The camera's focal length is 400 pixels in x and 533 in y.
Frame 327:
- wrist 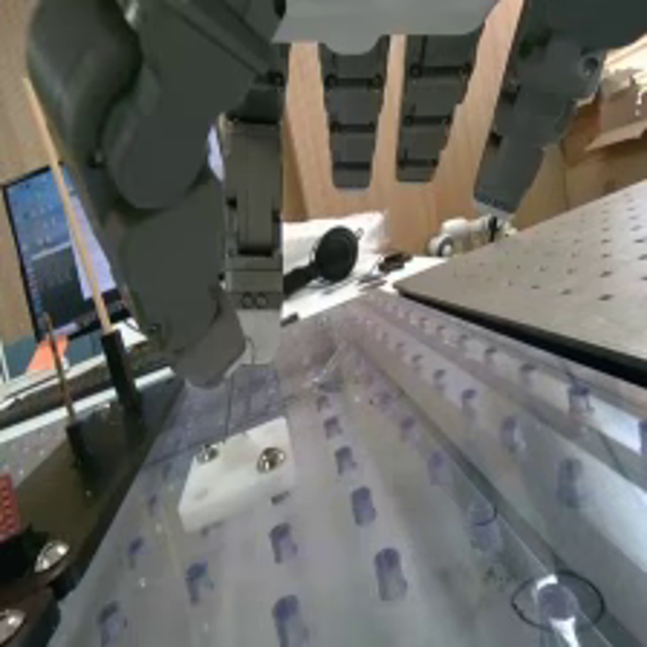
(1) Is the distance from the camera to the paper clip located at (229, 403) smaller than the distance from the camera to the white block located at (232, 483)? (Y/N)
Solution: N.
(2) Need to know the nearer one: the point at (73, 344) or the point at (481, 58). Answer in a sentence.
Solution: Weighing the point at (73, 344) against the point at (481, 58) for camera distance, the nearer is the point at (73, 344).
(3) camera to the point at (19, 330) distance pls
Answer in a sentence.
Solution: The distance between the lens and the point at (19, 330) is 98.1 in.
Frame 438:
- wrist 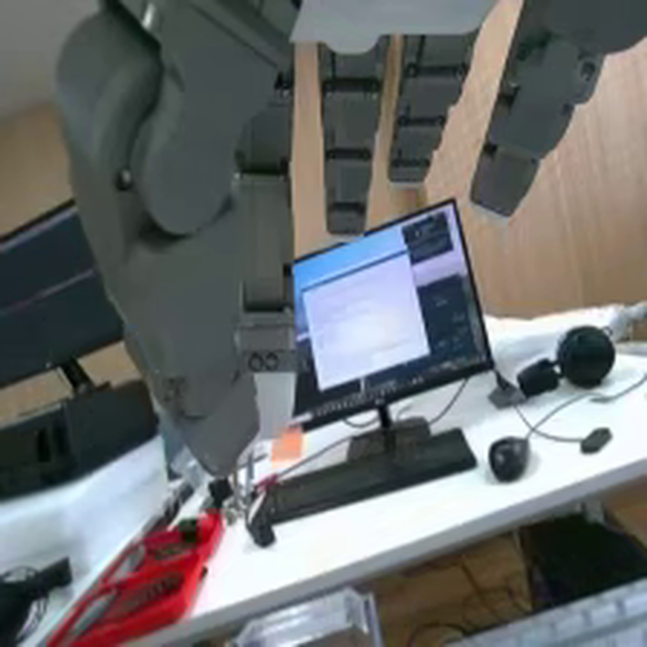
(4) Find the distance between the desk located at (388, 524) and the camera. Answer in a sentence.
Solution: By my estimate, the desk located at (388, 524) is 25.3 in from the camera.
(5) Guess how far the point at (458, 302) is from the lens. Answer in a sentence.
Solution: The point at (458, 302) is at a depth of 36.8 in.
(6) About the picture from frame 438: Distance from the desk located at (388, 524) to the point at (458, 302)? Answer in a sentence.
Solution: The actual distance between the point at (458, 302) and the desk located at (388, 524) is close to 18.0 in.
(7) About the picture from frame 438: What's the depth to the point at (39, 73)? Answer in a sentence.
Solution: The camera sees the point at (39, 73) at a depth of 95.9 in.
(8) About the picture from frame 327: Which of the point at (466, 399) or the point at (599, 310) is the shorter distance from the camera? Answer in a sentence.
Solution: Of the point at (466, 399) and the point at (599, 310), nearest the camera position is the point at (466, 399).
